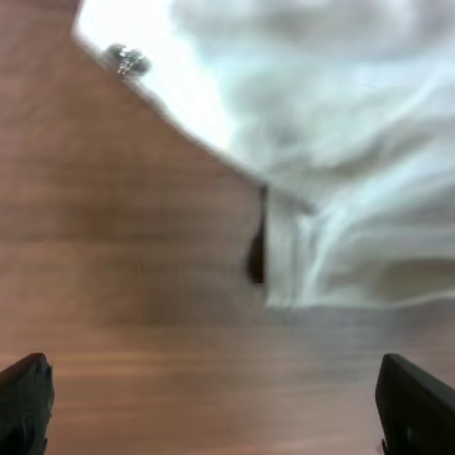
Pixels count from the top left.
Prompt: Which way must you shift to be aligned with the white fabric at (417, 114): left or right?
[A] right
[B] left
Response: A

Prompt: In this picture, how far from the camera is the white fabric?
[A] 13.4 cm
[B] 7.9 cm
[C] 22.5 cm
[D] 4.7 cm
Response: A

